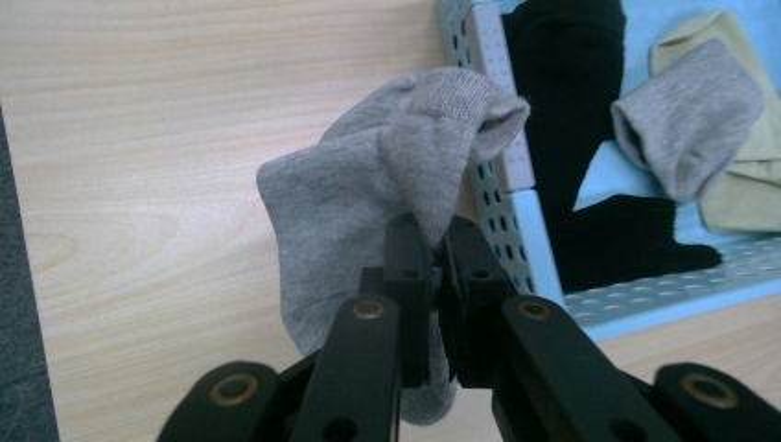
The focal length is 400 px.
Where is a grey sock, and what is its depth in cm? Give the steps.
Position in the image: (684, 118)
Opposite edges: (656, 76), (728, 164)
Size in the image = √((728 − 656)² + (164 − 76)²) = 114 px
Actual size ≈ 6.8 cm
Depth = focal length × actual size / size in the image = 400 × 6.8 / 114 = 23.9 cm
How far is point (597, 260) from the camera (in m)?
0.23
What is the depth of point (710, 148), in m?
0.24
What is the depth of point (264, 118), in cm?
22.5
